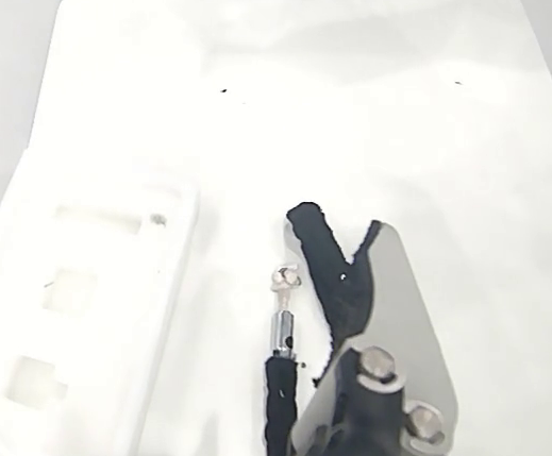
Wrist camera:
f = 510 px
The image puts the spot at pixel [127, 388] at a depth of 43 centimeters.
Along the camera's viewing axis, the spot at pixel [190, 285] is 52 centimeters out.
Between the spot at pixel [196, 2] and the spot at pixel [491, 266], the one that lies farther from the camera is the spot at pixel [196, 2].
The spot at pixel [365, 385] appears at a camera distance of 9 centimeters.
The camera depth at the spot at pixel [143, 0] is 68 centimeters.
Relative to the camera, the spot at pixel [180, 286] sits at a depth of 51 centimeters.
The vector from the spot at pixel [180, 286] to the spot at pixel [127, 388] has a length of 12 centimeters.
